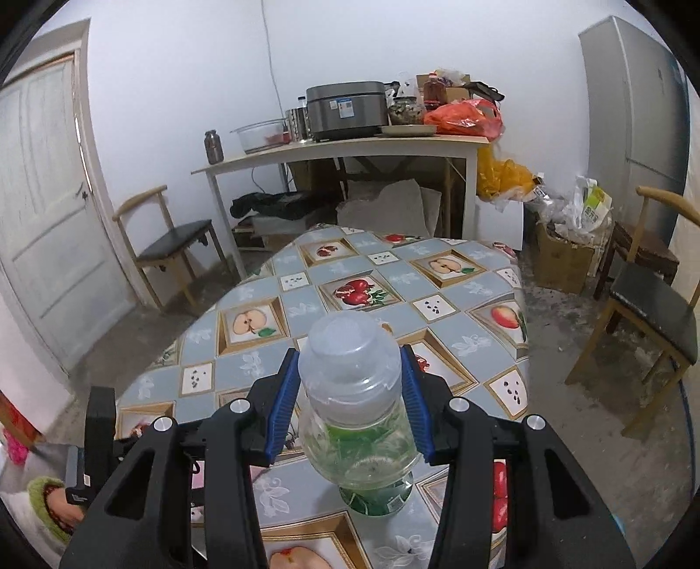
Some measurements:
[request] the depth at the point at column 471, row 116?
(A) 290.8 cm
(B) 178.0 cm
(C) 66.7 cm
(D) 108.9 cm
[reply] C
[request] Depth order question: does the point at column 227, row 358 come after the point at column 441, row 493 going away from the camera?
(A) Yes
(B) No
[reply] A
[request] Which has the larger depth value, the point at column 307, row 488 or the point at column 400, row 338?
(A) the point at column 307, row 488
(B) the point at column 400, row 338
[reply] B
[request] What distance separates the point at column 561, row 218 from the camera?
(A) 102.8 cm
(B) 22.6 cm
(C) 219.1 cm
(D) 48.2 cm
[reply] A
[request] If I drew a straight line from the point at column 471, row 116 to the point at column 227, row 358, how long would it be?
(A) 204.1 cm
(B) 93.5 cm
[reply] B
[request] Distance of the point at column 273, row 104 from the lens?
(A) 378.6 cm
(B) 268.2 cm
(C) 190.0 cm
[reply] C
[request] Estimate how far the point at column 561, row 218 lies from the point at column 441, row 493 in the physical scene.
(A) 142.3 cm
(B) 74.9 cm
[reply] A
